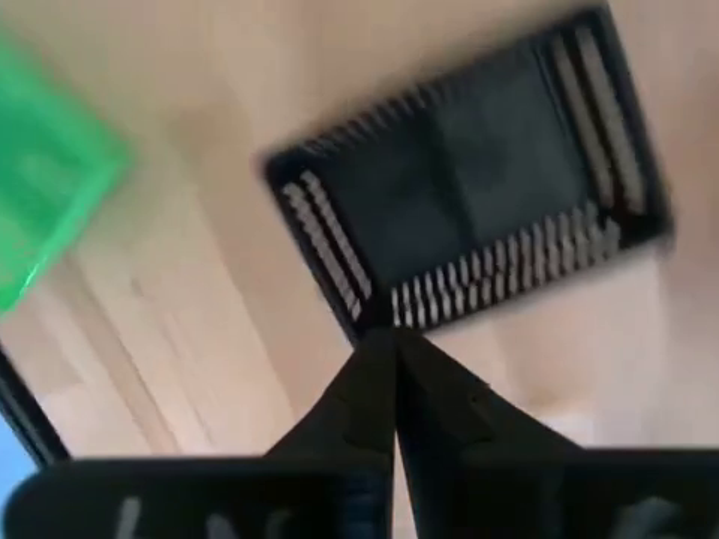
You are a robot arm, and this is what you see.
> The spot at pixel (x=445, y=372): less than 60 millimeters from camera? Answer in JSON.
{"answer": false}
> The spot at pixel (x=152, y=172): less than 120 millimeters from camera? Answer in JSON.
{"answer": false}
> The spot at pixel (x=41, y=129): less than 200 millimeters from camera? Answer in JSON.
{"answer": false}
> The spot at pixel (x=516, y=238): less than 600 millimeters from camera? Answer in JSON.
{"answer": true}
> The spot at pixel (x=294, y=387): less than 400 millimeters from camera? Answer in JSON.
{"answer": true}
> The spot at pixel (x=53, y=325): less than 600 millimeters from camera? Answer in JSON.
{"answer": true}
